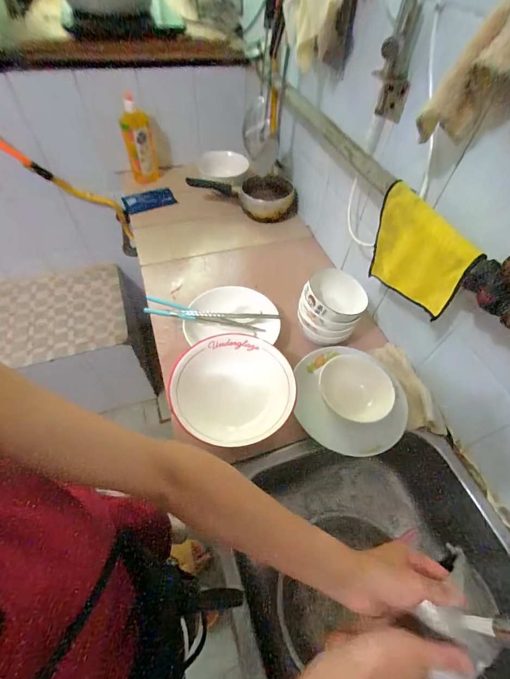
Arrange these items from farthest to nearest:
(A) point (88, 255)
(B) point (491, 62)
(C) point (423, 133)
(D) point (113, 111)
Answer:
(A) point (88, 255) > (D) point (113, 111) > (C) point (423, 133) > (B) point (491, 62)

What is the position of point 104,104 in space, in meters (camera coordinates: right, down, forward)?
(-0.378, -0.592, 0.781)

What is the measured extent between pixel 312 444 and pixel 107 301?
0.96 metres

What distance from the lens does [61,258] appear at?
1.14 metres

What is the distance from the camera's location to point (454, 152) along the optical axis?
0.40 meters

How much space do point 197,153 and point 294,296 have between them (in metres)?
0.57

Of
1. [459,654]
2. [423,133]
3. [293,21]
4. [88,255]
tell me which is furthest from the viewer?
[88,255]

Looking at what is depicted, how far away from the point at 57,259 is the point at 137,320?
1.234 ft

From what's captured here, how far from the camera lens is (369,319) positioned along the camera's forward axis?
0.67 m

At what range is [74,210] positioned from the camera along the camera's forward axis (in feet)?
3.30

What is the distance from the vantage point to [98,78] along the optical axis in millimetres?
763

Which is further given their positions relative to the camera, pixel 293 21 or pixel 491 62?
pixel 293 21

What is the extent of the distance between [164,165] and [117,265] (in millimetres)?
405

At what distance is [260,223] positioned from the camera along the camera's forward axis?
0.89 metres

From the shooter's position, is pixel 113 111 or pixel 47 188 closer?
pixel 113 111

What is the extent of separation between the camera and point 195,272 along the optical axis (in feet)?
2.53

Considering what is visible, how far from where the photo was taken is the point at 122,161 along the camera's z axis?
35.53 inches

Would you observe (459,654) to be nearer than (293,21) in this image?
Yes

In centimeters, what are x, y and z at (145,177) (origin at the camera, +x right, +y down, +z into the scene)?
(-34.0, -50.1, 96.3)

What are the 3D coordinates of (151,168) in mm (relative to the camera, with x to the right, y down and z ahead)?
(-317, -523, 951)

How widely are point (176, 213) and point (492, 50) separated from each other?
30.56 inches

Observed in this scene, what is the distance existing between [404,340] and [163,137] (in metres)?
0.88

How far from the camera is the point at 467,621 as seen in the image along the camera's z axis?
0.29m
